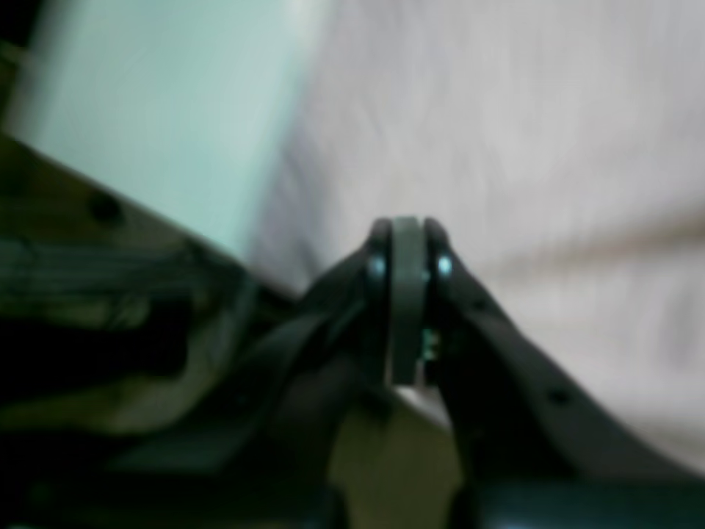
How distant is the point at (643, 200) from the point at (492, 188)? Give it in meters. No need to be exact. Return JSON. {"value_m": 0.06}
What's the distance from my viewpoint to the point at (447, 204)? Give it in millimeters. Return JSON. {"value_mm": 163}
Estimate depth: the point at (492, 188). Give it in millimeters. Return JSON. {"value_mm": 158}
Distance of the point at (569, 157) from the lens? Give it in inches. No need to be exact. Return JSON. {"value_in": 6}
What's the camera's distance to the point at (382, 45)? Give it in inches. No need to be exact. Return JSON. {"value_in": 7}
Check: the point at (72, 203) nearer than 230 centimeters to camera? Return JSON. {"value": true}
